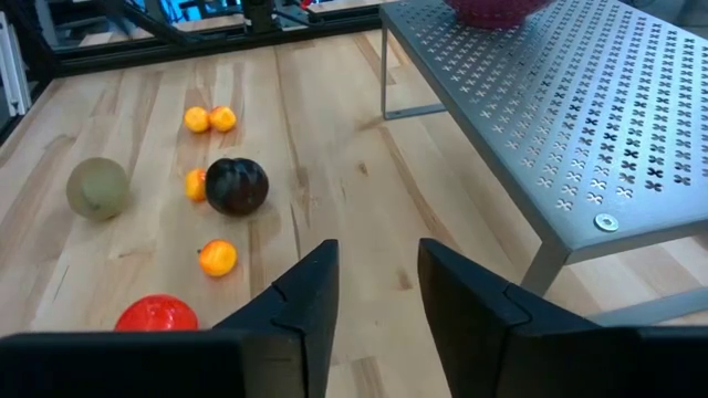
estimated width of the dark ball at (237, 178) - 5.7 centimeters
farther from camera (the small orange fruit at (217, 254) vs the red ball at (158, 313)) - The small orange fruit
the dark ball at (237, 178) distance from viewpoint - 32.9 centimeters
